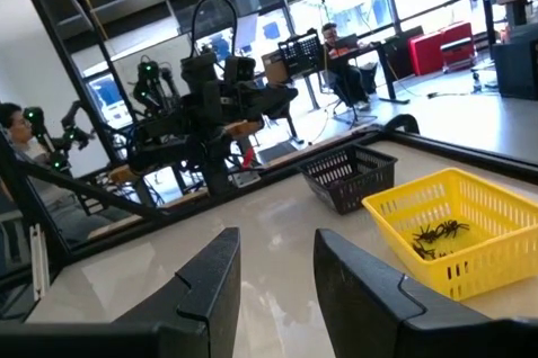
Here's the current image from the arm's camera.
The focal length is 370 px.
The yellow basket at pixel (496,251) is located 26.1 cm from the end effector's fingertips.
